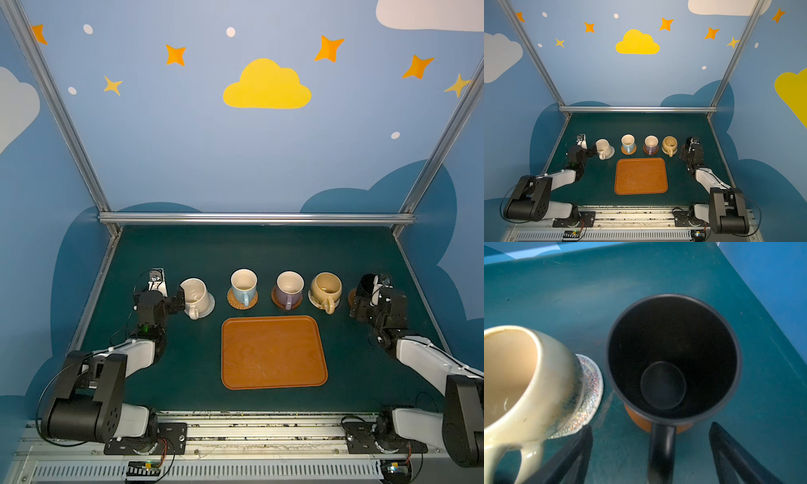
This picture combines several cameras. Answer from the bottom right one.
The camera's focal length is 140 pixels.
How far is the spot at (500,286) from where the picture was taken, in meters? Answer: 0.290 meters
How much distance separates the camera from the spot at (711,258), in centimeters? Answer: 29.7 centimeters
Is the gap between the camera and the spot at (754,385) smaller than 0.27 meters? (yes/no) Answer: yes
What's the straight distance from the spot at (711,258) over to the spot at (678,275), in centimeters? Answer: 9.7 centimeters
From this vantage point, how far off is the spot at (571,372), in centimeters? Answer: 12.9 centimeters
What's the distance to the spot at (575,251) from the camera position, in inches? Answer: 13.0 inches
